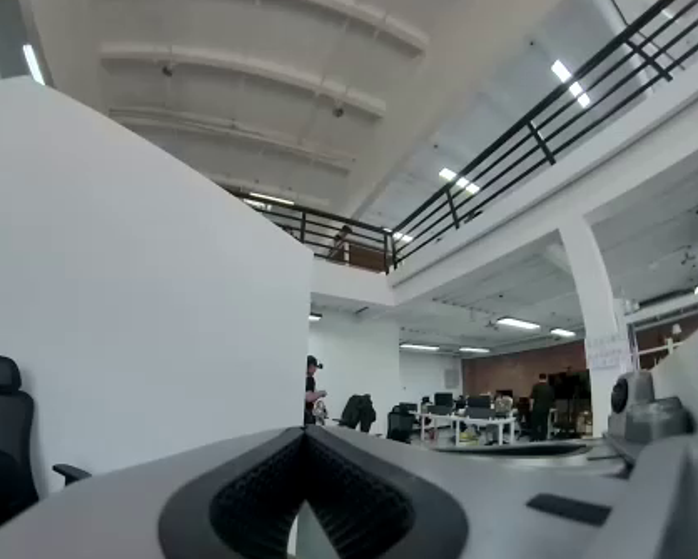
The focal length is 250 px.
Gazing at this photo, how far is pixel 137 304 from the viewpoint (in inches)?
35.23

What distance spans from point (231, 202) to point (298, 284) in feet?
2.05

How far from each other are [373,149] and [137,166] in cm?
440.6

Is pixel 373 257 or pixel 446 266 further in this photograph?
pixel 373 257

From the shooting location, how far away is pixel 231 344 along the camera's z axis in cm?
106.7

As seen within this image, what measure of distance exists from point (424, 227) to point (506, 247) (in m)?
1.90

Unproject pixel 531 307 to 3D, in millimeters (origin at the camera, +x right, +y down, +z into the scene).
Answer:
(3265, 433, 4104)

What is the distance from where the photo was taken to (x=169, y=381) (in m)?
0.85

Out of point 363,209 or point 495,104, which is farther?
point 363,209

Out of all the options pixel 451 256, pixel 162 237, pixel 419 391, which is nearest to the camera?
pixel 162 237

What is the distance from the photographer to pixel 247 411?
985 mm

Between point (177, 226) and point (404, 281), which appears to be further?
point (404, 281)

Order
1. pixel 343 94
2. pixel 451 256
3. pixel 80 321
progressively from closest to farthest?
pixel 80 321, pixel 451 256, pixel 343 94

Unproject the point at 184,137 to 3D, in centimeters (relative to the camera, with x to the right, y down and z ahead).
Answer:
(-341.1, -321.3, 442.2)

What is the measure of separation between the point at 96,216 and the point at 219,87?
4454 mm

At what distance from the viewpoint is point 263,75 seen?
11.486ft

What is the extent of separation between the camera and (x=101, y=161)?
0.95m

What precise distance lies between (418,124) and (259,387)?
4.19 m

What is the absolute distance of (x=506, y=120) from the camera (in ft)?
11.93

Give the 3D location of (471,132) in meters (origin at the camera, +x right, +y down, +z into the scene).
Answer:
(2.154, -2.520, 3.974)

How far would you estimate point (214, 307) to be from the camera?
1074 millimetres

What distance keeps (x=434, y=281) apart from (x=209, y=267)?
2578 mm

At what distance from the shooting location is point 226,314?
3.632 feet
